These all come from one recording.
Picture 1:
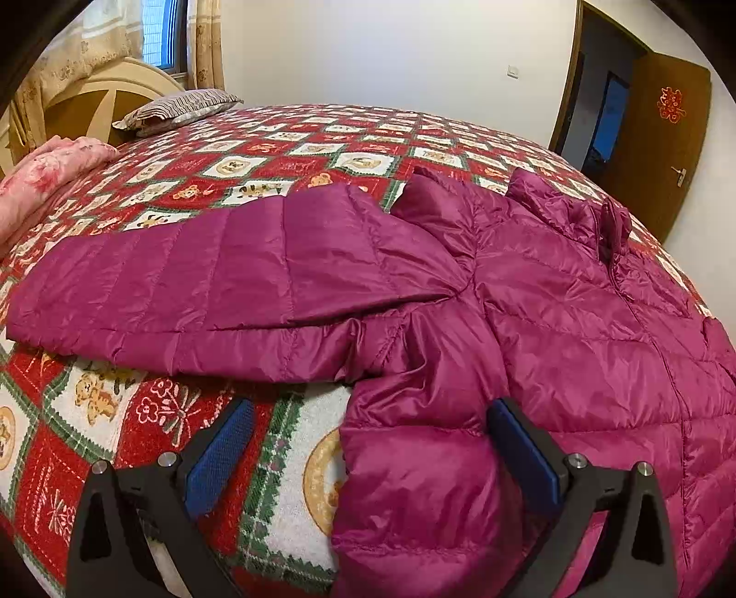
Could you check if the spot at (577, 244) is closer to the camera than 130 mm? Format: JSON {"value": false}
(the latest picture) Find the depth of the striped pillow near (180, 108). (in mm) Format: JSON {"value_mm": 687}
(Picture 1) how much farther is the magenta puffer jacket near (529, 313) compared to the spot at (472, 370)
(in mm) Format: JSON {"value_mm": 28}
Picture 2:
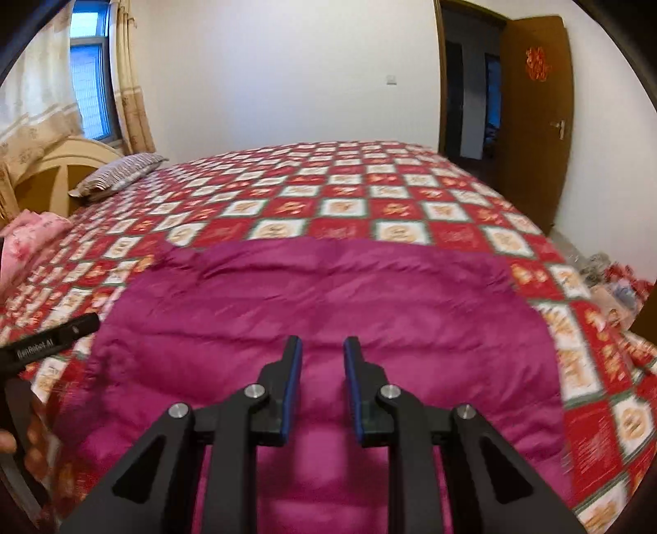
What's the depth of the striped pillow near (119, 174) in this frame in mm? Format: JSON {"value_mm": 904}
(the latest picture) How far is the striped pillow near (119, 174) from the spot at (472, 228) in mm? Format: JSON {"value_mm": 1481}
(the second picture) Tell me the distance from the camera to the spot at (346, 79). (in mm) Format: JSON {"value_mm": 1442}
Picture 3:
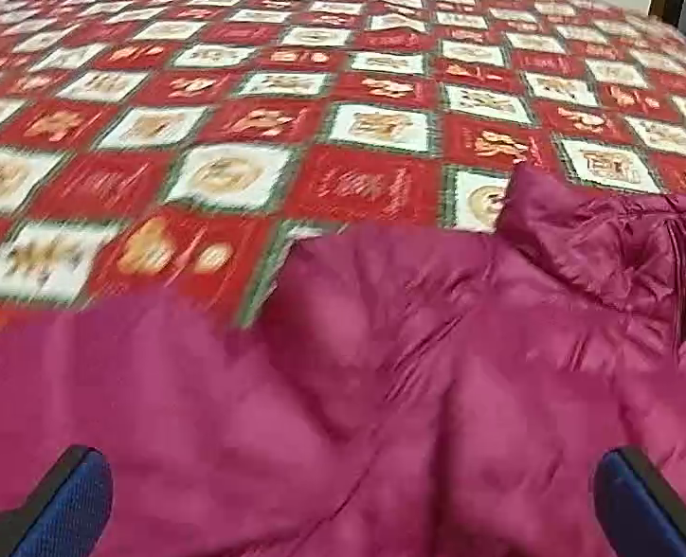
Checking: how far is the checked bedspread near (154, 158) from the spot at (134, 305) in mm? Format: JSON {"value_mm": 188}
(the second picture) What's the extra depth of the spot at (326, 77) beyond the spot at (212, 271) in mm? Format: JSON {"value_mm": 1198}
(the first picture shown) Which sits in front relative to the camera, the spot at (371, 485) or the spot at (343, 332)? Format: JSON {"value": "spot at (371, 485)"}
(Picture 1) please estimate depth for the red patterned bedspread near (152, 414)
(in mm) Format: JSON {"value_mm": 87}
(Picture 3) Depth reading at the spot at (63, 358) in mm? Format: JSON {"value_mm": 219}
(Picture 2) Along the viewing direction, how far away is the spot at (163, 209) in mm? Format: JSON {"value_mm": 534}
